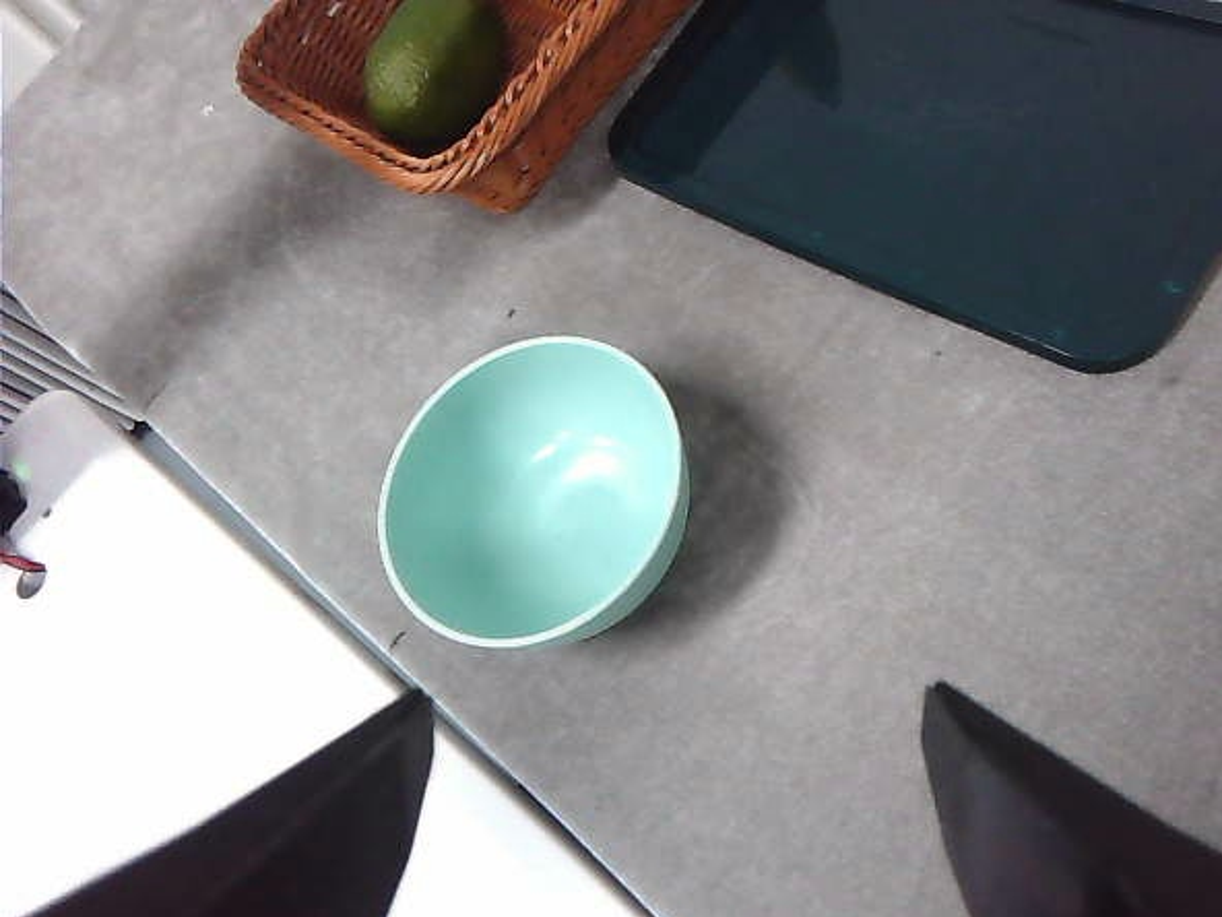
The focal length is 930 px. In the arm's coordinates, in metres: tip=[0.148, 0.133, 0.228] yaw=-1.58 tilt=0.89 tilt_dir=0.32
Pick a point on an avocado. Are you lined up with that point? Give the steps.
Avocado: at (432, 65)
Where the gripper would land if lowered straight down: (910, 855)
Gap right in the picture ~ -0.175 m
Gap up in the picture ~ 0.341 m
Picture right, in the arm's axes = (cos(yaw), sin(yaw)) = (cos(-1.58), sin(-1.58)) = (-0.009, -1.000)
Picture up, in the arm's axes = (-sin(yaw), cos(yaw)) = (1.000, -0.009)
Move = gap right * picture right + gap up * picture up = -0.175 * (-0.009, -1.000) + 0.341 * (1.000, -0.009) = (0.343, 0.172) m
New position = tip + move = (0.148, 0.133) + (0.343, 0.172) = (0.491, 0.305) m
Distance to move = sqrt(0.343**2 + 0.172**2) = 0.384 m
Lined up (within 0.02 m)? 0.384 >= 0.02, so no
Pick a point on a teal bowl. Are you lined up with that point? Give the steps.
Teal bowl: at (535, 490)
Where the gripper would land if lowered straight down: (910, 855)
Gap right in the picture ~ -0.137 m
Gap up in the picture ~ 0.143 m
Picture right, in the arm's axes = (cos(yaw), sin(yaw)) = (cos(-1.58), sin(-1.58)) = (-0.009, -1.000)
Picture up, in the arm's axes = (-sin(yaw), cos(yaw)) = (1.000, -0.009)
Move = gap right * picture right + gap up * picture up = -0.137 * (-0.009, -1.000) + 0.143 * (1.000, -0.009) = (0.144, 0.136) m
New position = tip + move = (0.148, 0.133) + (0.144, 0.136) = (0.292, 0.269) m
Distance to move = sqrt(0.144**2 + 0.136**2) = 0.198 m
Lined up (within 0.02 m)? 0.198 >= 0.02, so no
